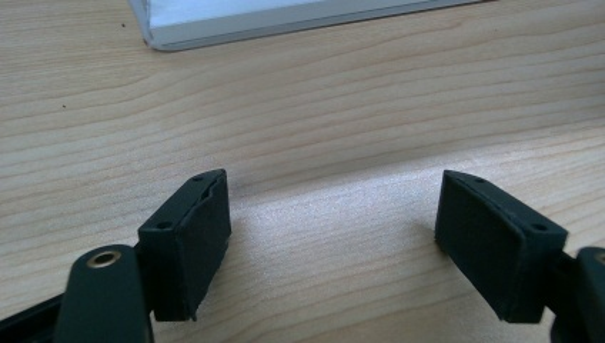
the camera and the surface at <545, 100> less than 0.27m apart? Yes.
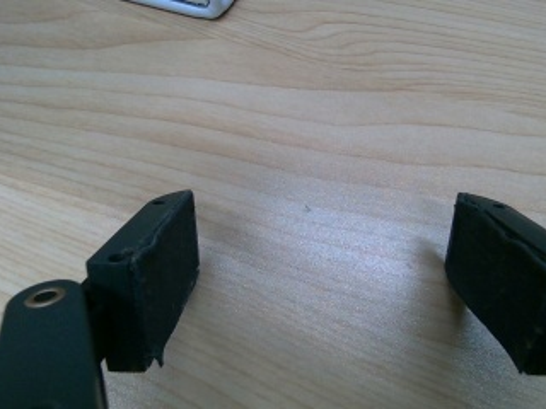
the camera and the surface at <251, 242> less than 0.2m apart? Yes.
